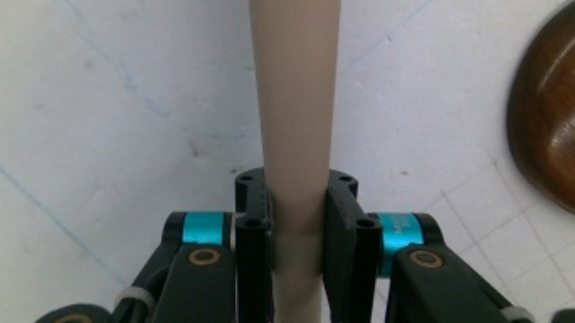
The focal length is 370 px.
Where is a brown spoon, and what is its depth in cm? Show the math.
Location: (560, 108)
Edge pixels: (559, 12), (559, 204)
Size in the image = 204 - 12 = 192 px
True size ~ 6.1 cm
Depth = focal length * true size / size in the image = 370 * 6.1 / 192 = 11.8 cm
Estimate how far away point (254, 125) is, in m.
0.118
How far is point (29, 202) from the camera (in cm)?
12.5
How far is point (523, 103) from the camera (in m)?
0.113
